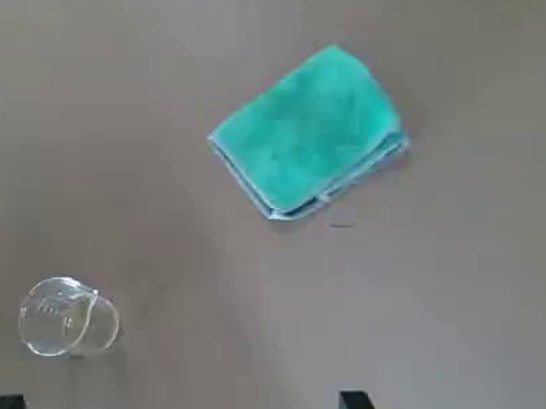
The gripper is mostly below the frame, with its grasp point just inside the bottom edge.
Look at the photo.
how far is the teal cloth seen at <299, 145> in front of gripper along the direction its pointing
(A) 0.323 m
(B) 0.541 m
(A)
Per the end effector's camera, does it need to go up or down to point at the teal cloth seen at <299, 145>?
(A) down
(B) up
(B)
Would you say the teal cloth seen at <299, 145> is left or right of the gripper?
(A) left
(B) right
(B)
